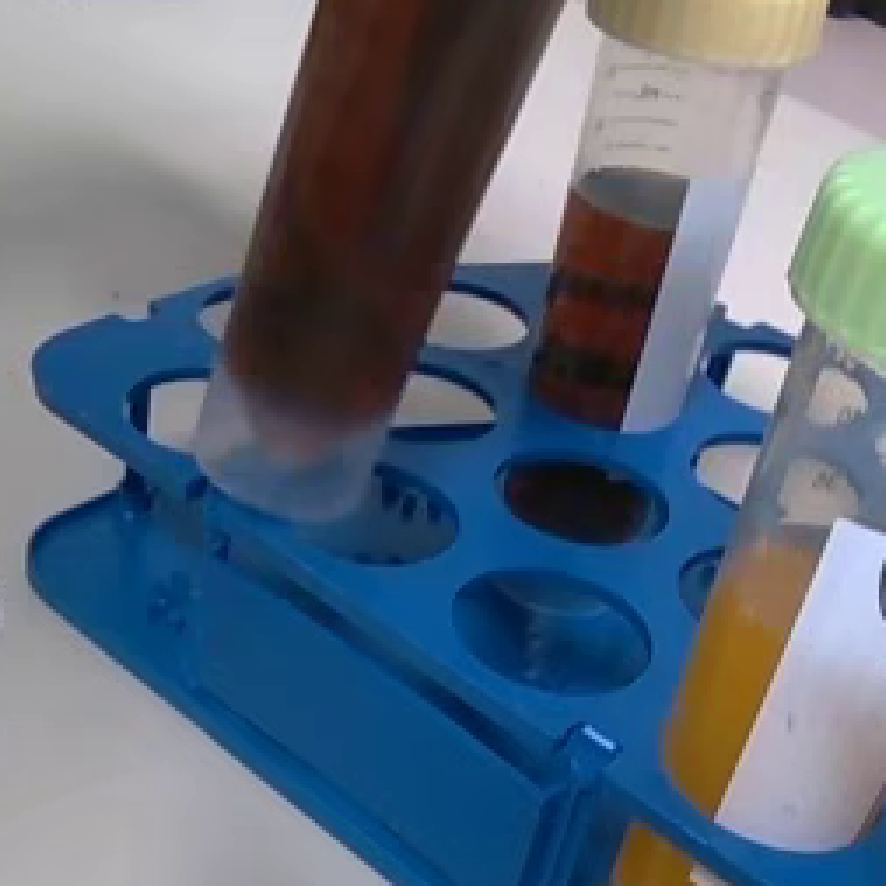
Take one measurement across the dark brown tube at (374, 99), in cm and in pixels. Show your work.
Physical size ≈ 2.6 cm
Edge pixels: (298, 68), (502, 152)
Apparent size = sqrt((502 - 298)^2 + (152 - 68)^2) = 221 px
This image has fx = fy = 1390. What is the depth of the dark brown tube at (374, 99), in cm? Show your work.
Depth = focal length * physical size / apparent size = 1390 * 2.6 / 221 = 16.4 cm
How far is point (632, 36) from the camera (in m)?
0.197
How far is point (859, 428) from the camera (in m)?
0.132
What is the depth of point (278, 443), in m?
0.190
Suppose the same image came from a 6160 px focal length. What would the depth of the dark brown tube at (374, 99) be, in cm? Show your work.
Depth = focal length * physical size / apparent size = 6160 * 2.6 / 221 = 72.5 cm
